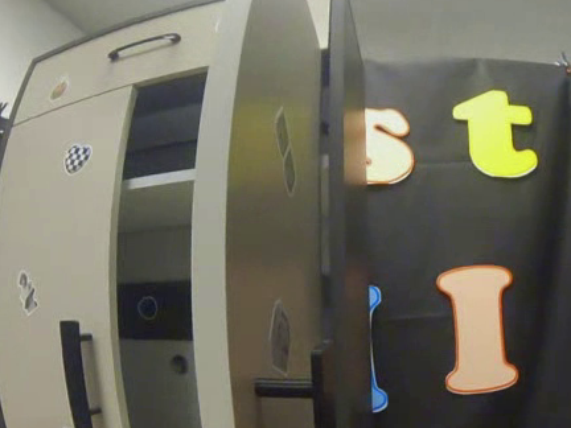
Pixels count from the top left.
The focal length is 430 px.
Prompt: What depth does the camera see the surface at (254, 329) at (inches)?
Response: ~7.1 in

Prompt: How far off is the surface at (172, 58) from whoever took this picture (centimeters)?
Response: ~53.3 cm

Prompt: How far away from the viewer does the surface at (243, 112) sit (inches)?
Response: ~7.3 in

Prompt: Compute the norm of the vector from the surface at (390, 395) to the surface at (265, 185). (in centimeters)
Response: ~80.2 cm

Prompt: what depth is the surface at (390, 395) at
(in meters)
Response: ~0.827 m

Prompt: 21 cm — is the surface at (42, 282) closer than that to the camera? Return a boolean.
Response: False

